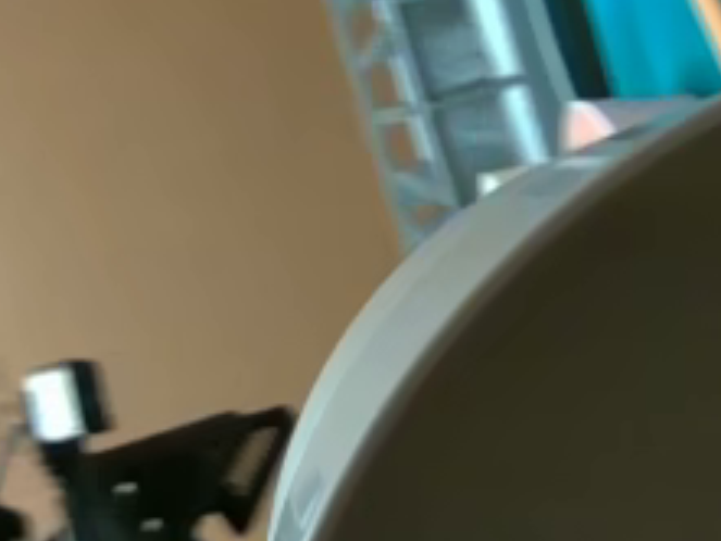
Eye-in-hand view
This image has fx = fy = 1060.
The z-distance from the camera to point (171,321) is 109.3 cm.
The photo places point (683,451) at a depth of 13.2 cm.
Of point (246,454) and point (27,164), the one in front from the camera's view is point (246,454).
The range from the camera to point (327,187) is 109.4 cm.
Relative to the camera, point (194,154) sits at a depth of 108.0 cm.
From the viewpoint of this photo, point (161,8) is 106.5 cm away.
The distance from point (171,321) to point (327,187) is 21.4 cm.
